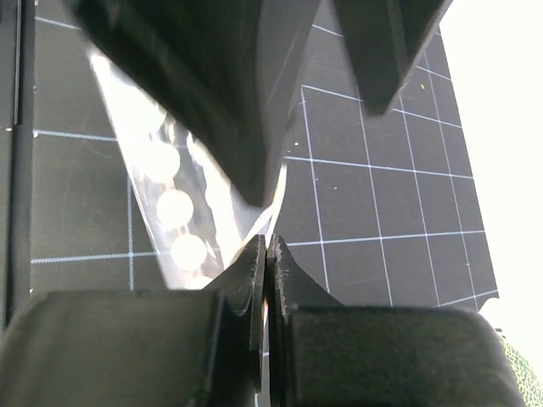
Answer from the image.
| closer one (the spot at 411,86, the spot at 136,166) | spot at 136,166 |
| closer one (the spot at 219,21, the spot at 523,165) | spot at 219,21 |
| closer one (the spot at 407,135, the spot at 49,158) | spot at 49,158 |
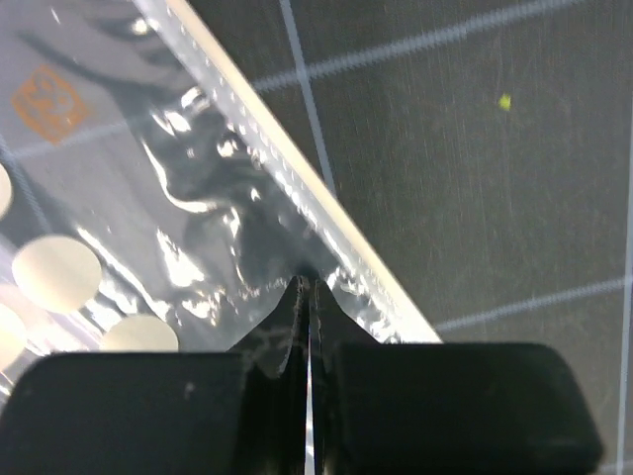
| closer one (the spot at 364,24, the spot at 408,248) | spot at 364,24 |
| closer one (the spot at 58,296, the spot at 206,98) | spot at 206,98 |
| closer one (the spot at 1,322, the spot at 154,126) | spot at 154,126 |
